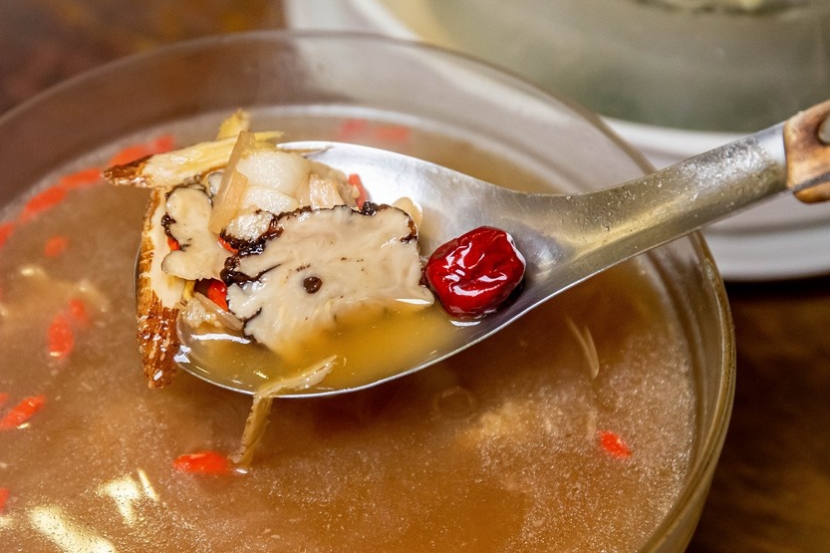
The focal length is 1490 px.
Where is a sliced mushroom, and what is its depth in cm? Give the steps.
Pixel: (324, 272)
Edges: (228, 301), (415, 246)
Size in pixels = sqrt((415 - 228)^2 + (301 - 246)^2) = 195 px
Real size: about 4.1 cm
Depth = focal length * real size / size in pixels = 1490 * 4.1 / 195 = 31.3 cm
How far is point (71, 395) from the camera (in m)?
0.33
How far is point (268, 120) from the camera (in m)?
0.41
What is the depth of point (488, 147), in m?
0.39
